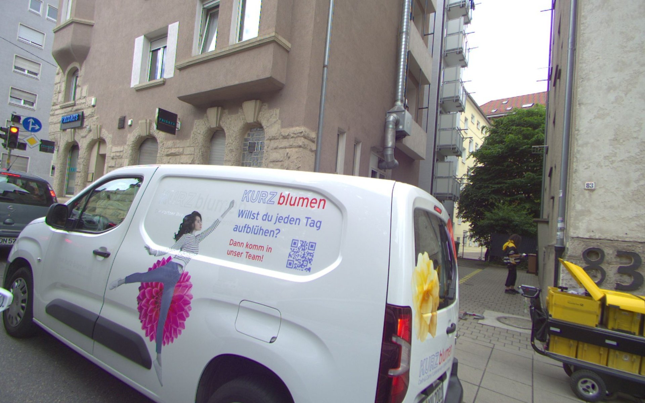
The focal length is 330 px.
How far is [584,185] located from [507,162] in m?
18.6

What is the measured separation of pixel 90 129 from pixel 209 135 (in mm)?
7039

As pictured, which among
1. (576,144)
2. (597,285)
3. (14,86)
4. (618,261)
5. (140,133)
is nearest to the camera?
(597,285)

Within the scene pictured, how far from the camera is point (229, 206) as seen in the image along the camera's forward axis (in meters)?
2.11

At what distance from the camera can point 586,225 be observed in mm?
4780

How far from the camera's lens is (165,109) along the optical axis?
10689 mm

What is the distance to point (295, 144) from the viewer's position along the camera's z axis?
25.2 feet

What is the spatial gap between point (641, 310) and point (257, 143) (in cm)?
776

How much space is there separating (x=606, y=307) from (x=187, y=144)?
1003cm

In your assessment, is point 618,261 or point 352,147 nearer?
point 618,261

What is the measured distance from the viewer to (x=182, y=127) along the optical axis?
33.3 ft

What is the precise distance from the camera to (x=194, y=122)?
9.83 m

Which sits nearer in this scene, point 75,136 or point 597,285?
point 597,285

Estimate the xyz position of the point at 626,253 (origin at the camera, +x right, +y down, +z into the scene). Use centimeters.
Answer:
(405, 56, 444)

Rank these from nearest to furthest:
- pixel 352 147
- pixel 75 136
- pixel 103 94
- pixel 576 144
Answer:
1. pixel 576 144
2. pixel 352 147
3. pixel 103 94
4. pixel 75 136

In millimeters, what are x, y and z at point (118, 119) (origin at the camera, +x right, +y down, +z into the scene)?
(-7642, -3246, 12294)

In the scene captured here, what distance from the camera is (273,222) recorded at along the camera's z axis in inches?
75.0

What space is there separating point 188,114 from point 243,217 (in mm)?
9235

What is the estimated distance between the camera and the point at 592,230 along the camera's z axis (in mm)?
4749

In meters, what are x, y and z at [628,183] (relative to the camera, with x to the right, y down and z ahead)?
(4.21, -0.36, 4.58)

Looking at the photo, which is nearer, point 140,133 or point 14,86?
point 140,133

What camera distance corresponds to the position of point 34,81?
95.0 feet

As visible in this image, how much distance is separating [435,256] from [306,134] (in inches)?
243
